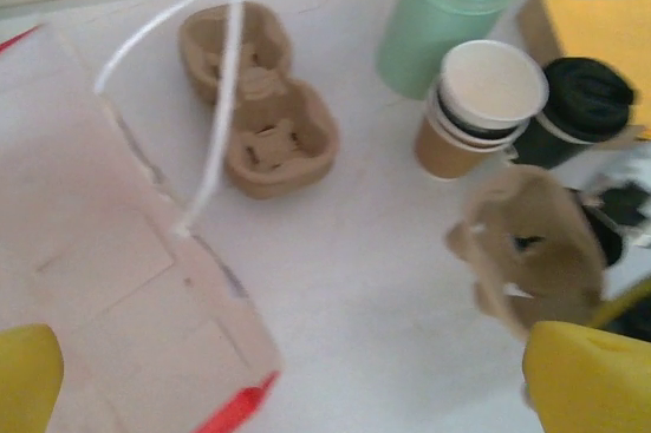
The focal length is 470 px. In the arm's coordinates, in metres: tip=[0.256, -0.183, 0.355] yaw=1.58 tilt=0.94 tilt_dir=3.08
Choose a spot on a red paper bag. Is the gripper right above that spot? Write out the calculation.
Red paper bag: at (60, 247)
Spot straight below the gripper: (256, 405)
Gap right in the image ≈ -0.190 m
Gap up in the image ≈ 0.137 m
Image right, in the arm's axes = (cos(yaw), sin(yaw)) = (cos(1.58), sin(1.58)) = (-0.009, 1.000)
Image up, in the arm's axes = (-sin(yaw), cos(yaw)) = (-1.000, -0.009)
Move = gap right · image right + gap up · image up = -0.190 · (-0.009, 1.000) + 0.137 · (-1.000, -0.009) = (-0.135, -0.191) m
Target = tip + move = (0.256, -0.183) + (-0.135, -0.191) = (0.121, -0.374) m
Length of the move = √((-0.135)² + (-0.191)²) = 0.234 m
Lined up (within 0.02 m)? 0.234 ≥ 0.02, so no
